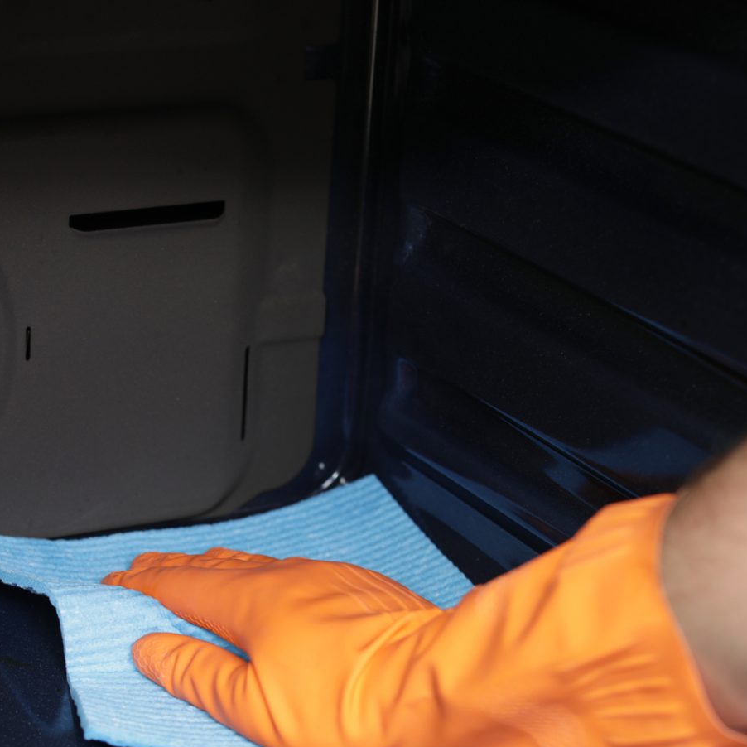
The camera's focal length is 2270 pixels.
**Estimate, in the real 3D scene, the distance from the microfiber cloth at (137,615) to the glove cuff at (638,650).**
around 0.255 m

